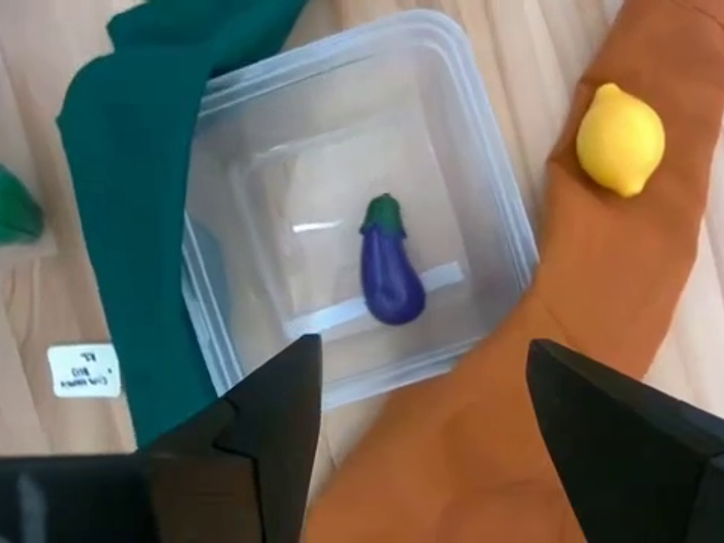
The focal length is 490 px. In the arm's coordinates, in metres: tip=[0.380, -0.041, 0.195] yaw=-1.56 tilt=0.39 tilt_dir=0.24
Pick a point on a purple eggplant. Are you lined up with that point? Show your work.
Purple eggplant: pixel (394, 291)
Going straight down, the gripper lands at: (421, 315)
Gap right in the picture ~ -0.016 m
Gap up in the picture ~ 0.014 m
Picture right, in the arm's axes = (cos(yaw), sin(yaw)) = (cos(-1.56), sin(-1.56)) = (0.011, -1.000)
Picture up, in the arm's axes = (-sin(yaw), cos(yaw)) = (1.000, 0.011)
Move = gap right * picture right + gap up * picture up = -0.016 * (0.011, -1.000) + 0.014 * (1.000, 0.011) = (0.014, 0.016) m
Target = tip + move = (0.380, -0.041) + (0.014, 0.016) = (0.394, -0.025) m
Length of the move = sqrt(0.014**2 + 0.016**2) = 0.021 m
Lined up (within 0.02 m)? 0.021 >= 0.02, so no
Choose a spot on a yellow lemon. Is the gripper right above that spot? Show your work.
Yellow lemon: pixel (622, 127)
Going straight down, the gripper lands at: (421, 315)
Gap right in the picture ~ 0.106 m
Gap up in the picture ~ 0.102 m
Picture right, in the arm's axes = (cos(yaw), sin(yaw)) = (cos(-1.56), sin(-1.56)) = (0.011, -1.000)
Picture up, in the arm's axes = (-sin(yaw), cos(yaw)) = (1.000, 0.011)
Move = gap right * picture right + gap up * picture up = 0.106 * (0.011, -1.000) + 0.102 * (1.000, 0.011) = (0.103, -0.105) m
Target = tip + move = (0.380, -0.041) + (0.103, -0.105) = (0.483, -0.146) m
Length of the move = sqrt(0.103**2 + (-0.105)**2) = 0.147 m
Lined up (within 0.02 m)? 0.147 >= 0.02, so no
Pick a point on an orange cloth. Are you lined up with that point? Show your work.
Orange cloth: pixel (447, 480)
Going straight down, the gripper lands at: (421, 315)
Gap right in the picture ~ 0.014 m
Gap up in the picture ~ -0.092 m
Picture right, in the arm's axes = (cos(yaw), sin(yaw)) = (cos(-1.56), sin(-1.56)) = (0.011, -1.000)
Picture up, in the arm's axes = (-sin(yaw), cos(yaw)) = (1.000, 0.011)
Move = gap right * picture right + gap up * picture up = 0.014 * (0.011, -1.000) + (-0.092) * (1.000, 0.011) = (-0.092, -0.015) m
Target = tip + move = (0.380, -0.041) + (-0.092, -0.015) = (0.288, -0.056) m
Length of the move = sqrt((-0.092)**2 + (-0.015)**2) = 0.093 m
Lined up (within 0.02 m)? 0.093 >= 0.02, so no
